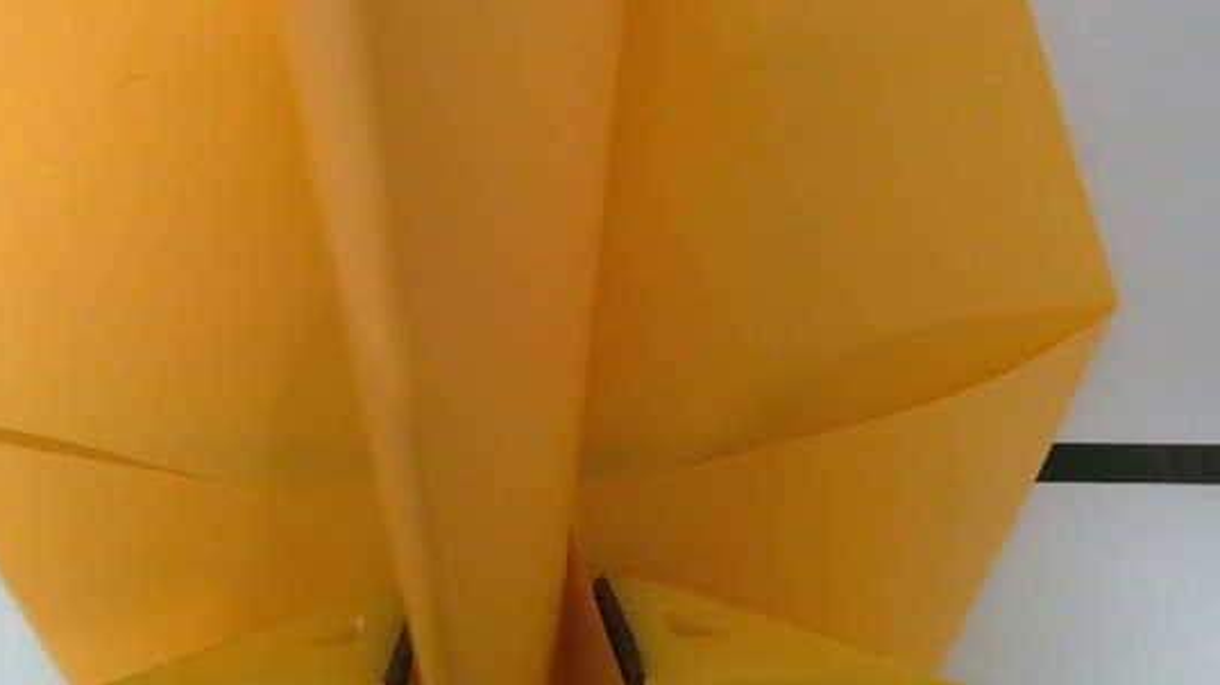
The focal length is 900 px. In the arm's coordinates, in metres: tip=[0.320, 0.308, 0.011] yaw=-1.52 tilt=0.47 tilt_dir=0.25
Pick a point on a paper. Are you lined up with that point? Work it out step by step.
Paper: pixel (502, 153)
Spot straight below the gripper: (513, 628)
Offset right in the image ≈ 0.000 m
Offset up in the image ≈ 0.048 m
Image right, in the arm's axes = (cos(yaw), sin(yaw)) = (cos(-1.52), sin(-1.52)) = (0.051, -0.999)
Image up, in the arm's axes = (-sin(yaw), cos(yaw)) = (0.999, 0.051)
Move = offset right * image right + offset up * image up = 0.000 * (0.051, -0.999) + 0.048 * (0.999, 0.051) = (0.048, 0.002) m
Goal = tip + move = (0.320, 0.308) + (0.048, 0.002) = (0.368, 0.310) m
Length of the move = sqrt(0.048^2 + 0.002^2) = 0.048 m
Lined up (within 0.02 m)? 0.048 >= 0.02, so no
